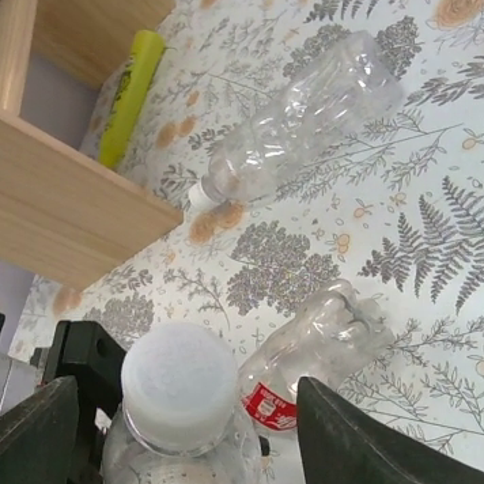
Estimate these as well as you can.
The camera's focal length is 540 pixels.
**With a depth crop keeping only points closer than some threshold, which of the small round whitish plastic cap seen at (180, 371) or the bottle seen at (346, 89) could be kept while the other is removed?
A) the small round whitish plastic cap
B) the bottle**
A) the small round whitish plastic cap

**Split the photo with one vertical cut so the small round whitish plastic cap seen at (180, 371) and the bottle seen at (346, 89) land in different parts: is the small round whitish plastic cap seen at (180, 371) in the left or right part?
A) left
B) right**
A) left

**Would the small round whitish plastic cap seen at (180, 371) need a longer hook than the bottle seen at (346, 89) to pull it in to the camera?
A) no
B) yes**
A) no

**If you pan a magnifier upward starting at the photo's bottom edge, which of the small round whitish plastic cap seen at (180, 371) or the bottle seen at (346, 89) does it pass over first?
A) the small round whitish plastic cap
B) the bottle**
A) the small round whitish plastic cap

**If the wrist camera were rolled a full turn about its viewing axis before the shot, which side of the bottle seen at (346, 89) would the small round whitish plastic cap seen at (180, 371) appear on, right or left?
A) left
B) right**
A) left

